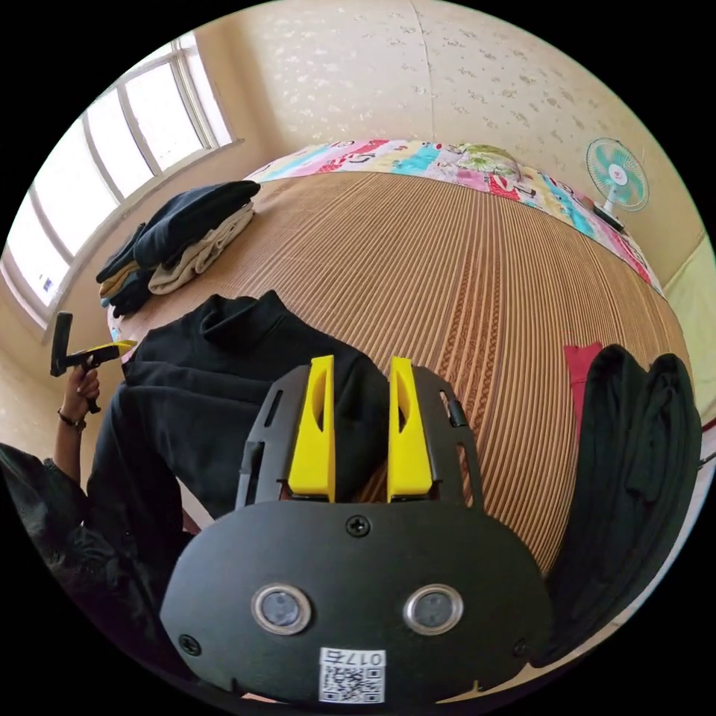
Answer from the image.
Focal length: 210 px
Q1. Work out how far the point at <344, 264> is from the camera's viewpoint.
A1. 30.6 centimetres.

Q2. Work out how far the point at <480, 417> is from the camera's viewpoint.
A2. 18.9 centimetres.

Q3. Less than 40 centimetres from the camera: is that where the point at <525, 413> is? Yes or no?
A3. Yes.

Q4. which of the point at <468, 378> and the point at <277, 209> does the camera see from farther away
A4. The point at <277, 209>.

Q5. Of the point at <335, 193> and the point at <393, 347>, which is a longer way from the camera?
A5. The point at <335, 193>.

